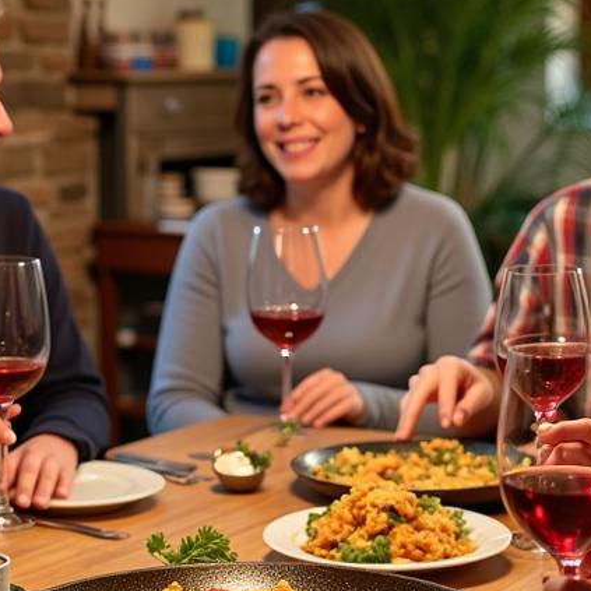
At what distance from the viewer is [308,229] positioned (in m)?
2.54

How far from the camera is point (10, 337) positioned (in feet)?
6.66

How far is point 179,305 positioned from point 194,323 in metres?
0.05

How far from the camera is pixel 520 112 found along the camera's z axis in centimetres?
674

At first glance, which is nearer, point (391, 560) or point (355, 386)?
point (391, 560)

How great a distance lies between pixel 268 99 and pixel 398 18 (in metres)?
2.39

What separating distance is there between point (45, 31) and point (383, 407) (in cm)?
235

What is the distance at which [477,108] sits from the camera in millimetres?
5652

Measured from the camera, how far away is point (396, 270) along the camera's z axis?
3248mm

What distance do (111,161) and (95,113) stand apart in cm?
15

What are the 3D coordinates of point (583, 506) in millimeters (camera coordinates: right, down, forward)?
(215, 157, 1263)

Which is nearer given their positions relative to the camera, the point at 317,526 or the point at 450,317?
the point at 317,526

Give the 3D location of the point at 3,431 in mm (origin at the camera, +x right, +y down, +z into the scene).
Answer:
(-352, 163, 2024)

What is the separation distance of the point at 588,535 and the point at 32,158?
12.3 feet

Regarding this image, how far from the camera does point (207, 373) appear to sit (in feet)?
10.6

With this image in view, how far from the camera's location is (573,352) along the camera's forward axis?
129 cm

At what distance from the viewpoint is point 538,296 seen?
200 cm

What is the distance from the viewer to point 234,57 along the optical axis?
18.8 feet

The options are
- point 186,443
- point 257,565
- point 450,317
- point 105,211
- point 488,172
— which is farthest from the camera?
point 488,172

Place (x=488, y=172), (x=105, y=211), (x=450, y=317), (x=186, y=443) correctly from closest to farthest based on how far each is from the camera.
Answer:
(x=186, y=443)
(x=450, y=317)
(x=105, y=211)
(x=488, y=172)

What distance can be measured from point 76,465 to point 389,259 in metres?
1.16

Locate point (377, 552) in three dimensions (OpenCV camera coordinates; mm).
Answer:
(88, 276, 1810)

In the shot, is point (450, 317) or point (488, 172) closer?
point (450, 317)
